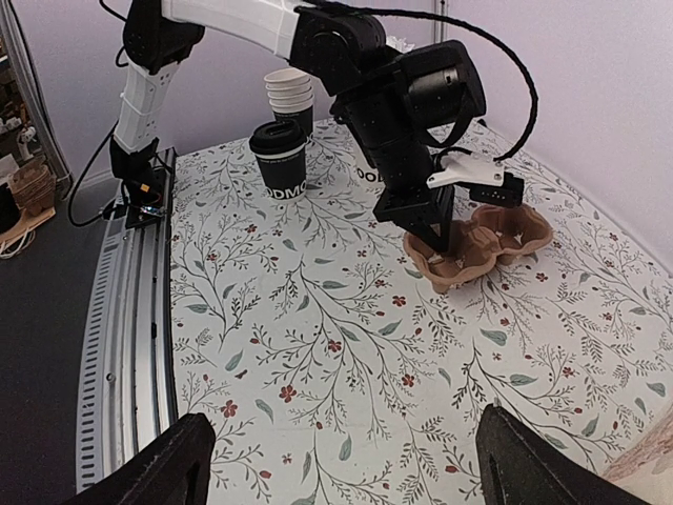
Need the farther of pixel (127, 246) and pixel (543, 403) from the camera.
pixel (127, 246)
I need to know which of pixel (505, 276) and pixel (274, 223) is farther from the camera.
pixel (274, 223)
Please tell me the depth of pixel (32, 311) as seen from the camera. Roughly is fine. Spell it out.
forty-three centimetres
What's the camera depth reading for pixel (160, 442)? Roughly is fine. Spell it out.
seven centimetres
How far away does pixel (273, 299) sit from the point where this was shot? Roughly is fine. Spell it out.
forty-three centimetres
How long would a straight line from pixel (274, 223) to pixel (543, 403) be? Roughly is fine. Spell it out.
forty-four centimetres
